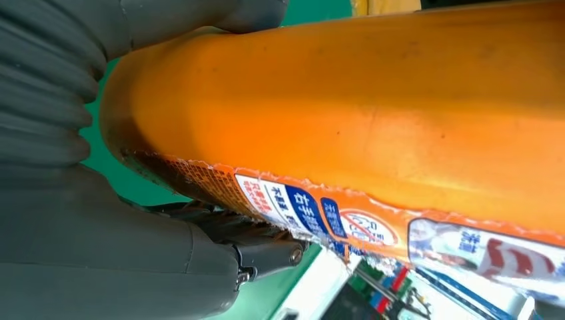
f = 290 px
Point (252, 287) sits 57.3 centimeters from the camera.
